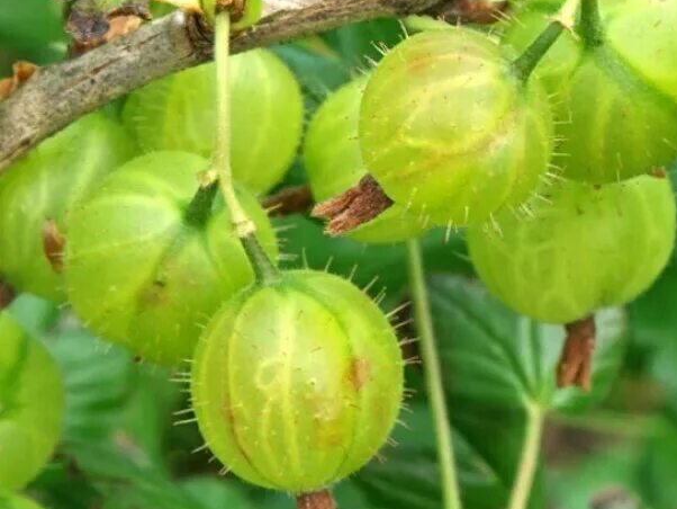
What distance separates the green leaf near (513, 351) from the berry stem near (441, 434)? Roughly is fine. Around 0.02 meters
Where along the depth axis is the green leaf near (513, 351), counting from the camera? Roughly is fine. Around 0.23 meters
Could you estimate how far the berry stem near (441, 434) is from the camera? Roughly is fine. Around 0.21 meters
